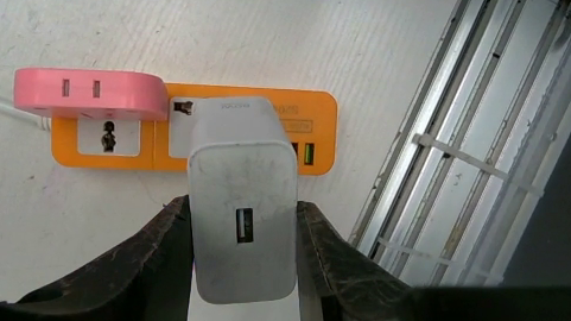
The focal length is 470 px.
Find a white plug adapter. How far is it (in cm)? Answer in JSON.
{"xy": [242, 158], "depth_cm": 13.3}
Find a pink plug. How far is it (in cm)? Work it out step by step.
Position in the image: (68, 93)
Edges: (15, 91), (167, 96)
Apparent span = √((167 - 15)² + (96 - 91)²) = 152 px
Physical span ≈ 6.4 cm
Distance = focal length × physical span / apparent span = 470 × 6.4 / 152 = 19.8 cm
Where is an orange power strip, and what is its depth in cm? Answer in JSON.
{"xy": [305, 111], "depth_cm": 26.9}
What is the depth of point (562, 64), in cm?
31.8
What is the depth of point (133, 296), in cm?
7.9
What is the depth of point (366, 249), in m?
0.318
